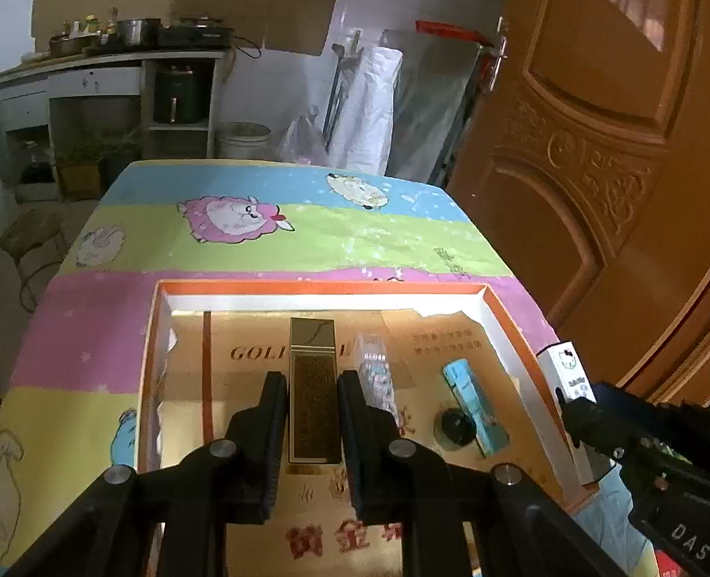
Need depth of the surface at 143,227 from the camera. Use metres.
It's about 0.32 m away.
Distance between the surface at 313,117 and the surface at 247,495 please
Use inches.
It's about 57 in.
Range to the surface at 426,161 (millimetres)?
The surface at 426,161 sits about 1369 mm away.
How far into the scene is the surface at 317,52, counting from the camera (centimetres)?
About 163 cm from the camera.
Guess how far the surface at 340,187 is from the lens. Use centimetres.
Looks like 49 cm.
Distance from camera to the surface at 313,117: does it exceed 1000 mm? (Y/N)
Y
